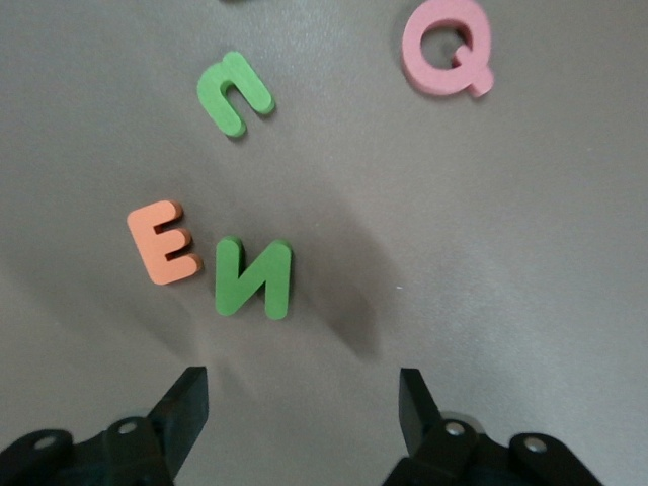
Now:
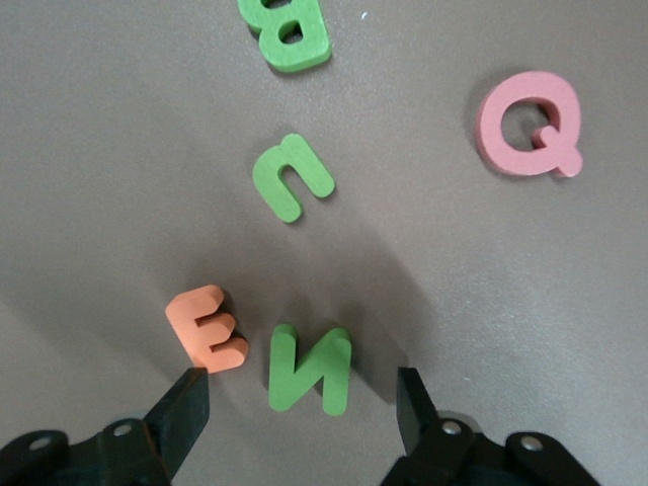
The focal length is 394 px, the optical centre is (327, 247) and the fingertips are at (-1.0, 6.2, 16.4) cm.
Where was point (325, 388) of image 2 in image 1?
[267, 293]
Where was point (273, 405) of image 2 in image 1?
[220, 310]
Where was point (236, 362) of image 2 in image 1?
[189, 271]
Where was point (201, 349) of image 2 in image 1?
[158, 257]
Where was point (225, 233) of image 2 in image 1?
[174, 149]
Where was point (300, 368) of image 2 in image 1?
[243, 273]
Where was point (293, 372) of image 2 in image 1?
[237, 277]
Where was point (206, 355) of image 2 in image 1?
[162, 264]
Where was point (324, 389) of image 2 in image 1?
[266, 294]
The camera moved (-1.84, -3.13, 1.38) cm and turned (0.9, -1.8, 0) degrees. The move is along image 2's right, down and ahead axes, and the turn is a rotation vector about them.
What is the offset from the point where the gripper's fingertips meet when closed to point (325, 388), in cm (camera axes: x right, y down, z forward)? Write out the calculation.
Match in image 1: (267, 293)
Lens distortion: small
Corrected for the turn = (267, 293) rotated by (-0.9, 1.8, 0) degrees = (280, 299)
Disparity in y = 299 − 388 = -89 px
Pixels from centre = 299 − 247 = 52 px
Depth = (focal length × move down − pixels from centre × move ahead) ÷ disparity = (394 × (-3.13) − 52 × 1.38) ÷ (-89) = (-1233.22 − 71.76) ÷ (-89) = -1304.98 ÷ (-89) = 14.7 cm
Right of the camera = (x − centre x) × depth ÷ focal length = (325 − 327) × 14.7 ÷ 394 = -0.1 cm
Down from the camera = (y − centre y) × depth ÷ focal length = (388 − 247) × 14.7 ÷ 394 = 5.3 cm
Offset = (right, down, depth) − fingertips = (-0.1, 5.3, 14.7) − (-1.0, 6.2, 16.4) = (0.9, -0.9, -1.7) cm
Between the fingers? maybe
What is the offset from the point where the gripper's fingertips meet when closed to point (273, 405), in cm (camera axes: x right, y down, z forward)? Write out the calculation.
Match in image 1: (220, 310)
Lens distortion: small
Corrected for the turn = (220, 310) rotated by (-0.9, 1.8, 0) degrees = (233, 316)
Disparity in y = 316 − 405 = -89 px
Pixels from centre = 316 − 247 = 69 px
Depth = (focal length × move down − pixels from centre × move ahead) ÷ disparity = (394 × (-3.13) − 69 × 1.38) ÷ (-89) = (-1233.22 − 95.22) ÷ (-89) = -1328.44 ÷ (-89) = 14.9 cm
Right of the camera = (x − centre x) × depth ÷ focal length = (273 − 327) × 14.9 ÷ 394 = -2.0 cm
Down from the camera = (y − centre y) × depth ÷ focal length = (405 − 247) × 14.9 ÷ 394 = 6.0 cm
Offset = (right, down, depth) − fingertips = (-2.0, 6.0, 14.9) − (-1.0, 6.2, 16.4) = (-1.0, -0.2, -1.5) cm
Between the fingers? yes
